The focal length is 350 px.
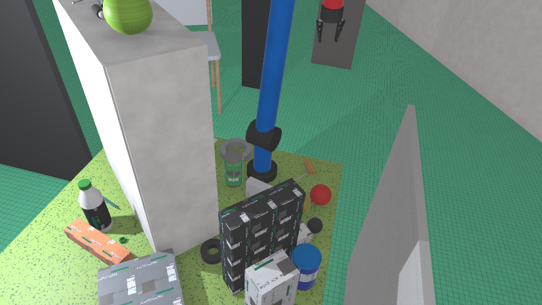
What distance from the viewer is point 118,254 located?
90.6cm

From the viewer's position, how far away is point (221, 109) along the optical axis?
2531 millimetres

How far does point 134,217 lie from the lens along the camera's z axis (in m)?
1.041

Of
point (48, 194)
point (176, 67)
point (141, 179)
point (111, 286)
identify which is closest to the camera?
point (176, 67)

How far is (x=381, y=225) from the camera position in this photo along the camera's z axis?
1.087 meters

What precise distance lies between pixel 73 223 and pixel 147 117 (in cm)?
52.4

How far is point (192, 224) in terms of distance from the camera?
91.4 cm

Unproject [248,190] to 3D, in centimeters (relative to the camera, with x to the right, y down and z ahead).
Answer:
(-7.3, 12.0, 110.0)

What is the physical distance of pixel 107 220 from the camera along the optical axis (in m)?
0.985

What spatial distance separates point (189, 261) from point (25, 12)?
1145mm

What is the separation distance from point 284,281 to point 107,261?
0.480 m

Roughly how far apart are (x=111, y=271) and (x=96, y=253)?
0.325ft

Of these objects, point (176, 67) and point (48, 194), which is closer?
point (176, 67)

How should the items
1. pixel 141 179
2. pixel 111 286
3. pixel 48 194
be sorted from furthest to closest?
1. pixel 48 194
2. pixel 111 286
3. pixel 141 179

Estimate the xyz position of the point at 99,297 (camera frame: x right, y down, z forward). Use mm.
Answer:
(-393, 331, 799)

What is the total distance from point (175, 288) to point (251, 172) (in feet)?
1.486

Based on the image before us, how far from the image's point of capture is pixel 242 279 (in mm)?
853

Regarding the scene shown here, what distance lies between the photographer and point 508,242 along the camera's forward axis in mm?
1836

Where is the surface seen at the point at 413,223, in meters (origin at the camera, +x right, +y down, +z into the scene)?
(0.309, 0.155, 0.751)

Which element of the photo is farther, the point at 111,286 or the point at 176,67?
the point at 111,286

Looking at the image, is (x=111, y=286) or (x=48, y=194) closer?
(x=111, y=286)

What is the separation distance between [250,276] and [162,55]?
47.3cm

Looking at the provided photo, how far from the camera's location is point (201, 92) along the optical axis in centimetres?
68.5
